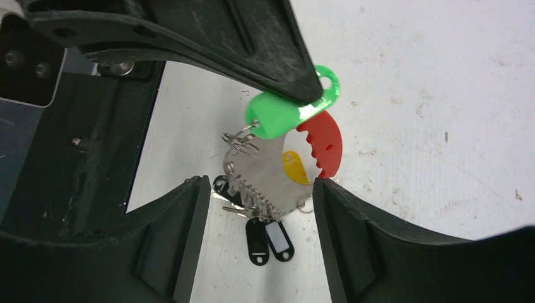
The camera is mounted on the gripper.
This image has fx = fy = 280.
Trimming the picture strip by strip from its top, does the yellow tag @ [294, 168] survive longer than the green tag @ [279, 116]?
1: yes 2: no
1: yes
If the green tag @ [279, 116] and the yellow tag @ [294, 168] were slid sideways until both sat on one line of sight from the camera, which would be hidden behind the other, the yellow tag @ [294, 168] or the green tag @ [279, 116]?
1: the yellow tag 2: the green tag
1: the yellow tag
